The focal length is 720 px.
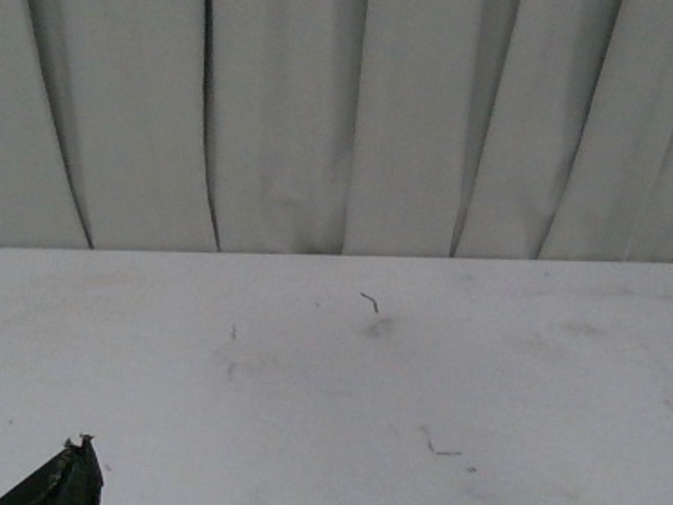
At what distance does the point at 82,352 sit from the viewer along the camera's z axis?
54.4 cm

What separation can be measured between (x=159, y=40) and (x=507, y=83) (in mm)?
283

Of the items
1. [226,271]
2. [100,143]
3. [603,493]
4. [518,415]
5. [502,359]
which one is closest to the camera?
[603,493]

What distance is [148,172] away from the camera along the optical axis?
2.094 feet

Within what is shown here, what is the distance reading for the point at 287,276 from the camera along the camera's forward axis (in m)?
0.661

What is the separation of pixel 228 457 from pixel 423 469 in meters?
0.125

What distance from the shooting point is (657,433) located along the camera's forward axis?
0.497m

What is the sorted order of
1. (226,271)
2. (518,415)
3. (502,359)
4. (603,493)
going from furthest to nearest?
(226,271) → (502,359) → (518,415) → (603,493)

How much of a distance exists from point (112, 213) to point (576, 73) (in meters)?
0.424

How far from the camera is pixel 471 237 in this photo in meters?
0.695

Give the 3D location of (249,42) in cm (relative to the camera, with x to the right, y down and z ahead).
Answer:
(-6.9, -16.7, 58.3)

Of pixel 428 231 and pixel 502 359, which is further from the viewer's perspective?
pixel 428 231

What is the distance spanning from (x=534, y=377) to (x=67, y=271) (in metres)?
0.418

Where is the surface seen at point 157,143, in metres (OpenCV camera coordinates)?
(-0.154, -0.093, 0.623)

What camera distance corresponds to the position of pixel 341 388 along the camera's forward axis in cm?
52.2

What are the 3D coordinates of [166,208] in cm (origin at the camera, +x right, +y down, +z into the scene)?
(-15.6, -4.0, 66.0)

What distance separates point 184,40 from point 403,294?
0.281 metres

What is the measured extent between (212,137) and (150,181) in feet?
0.225

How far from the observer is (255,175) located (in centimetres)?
64.9

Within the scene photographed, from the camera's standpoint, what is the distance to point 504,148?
2.087 feet

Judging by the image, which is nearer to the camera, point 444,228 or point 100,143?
point 100,143

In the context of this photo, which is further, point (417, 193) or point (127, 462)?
point (417, 193)

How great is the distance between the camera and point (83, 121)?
609 mm
